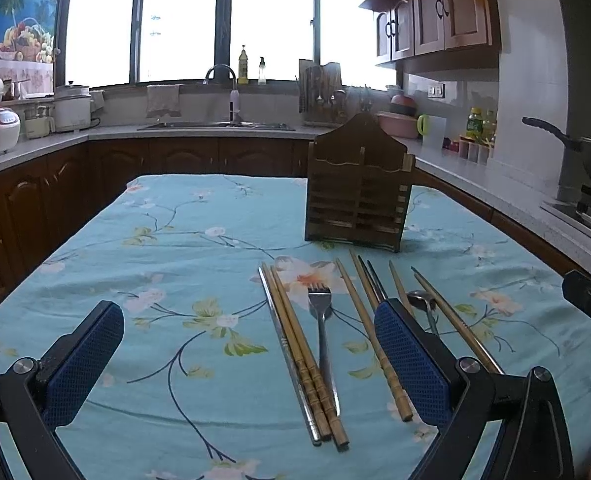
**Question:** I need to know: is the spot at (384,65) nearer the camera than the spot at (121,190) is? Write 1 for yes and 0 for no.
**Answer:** 0

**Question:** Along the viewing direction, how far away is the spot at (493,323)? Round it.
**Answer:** ~0.3 meters

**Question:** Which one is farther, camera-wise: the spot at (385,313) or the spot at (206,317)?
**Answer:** the spot at (206,317)

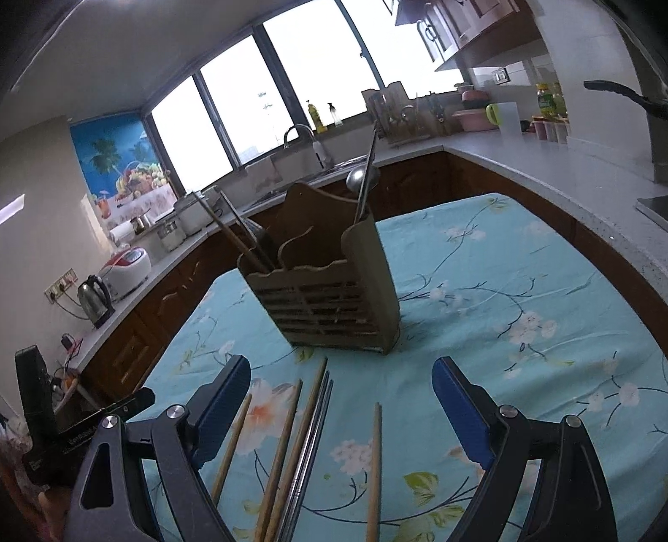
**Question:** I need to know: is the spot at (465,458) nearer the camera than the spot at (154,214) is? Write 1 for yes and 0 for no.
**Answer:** 1

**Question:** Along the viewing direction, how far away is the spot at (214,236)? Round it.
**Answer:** ~1.5 meters

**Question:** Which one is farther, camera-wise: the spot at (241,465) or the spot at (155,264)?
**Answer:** the spot at (155,264)

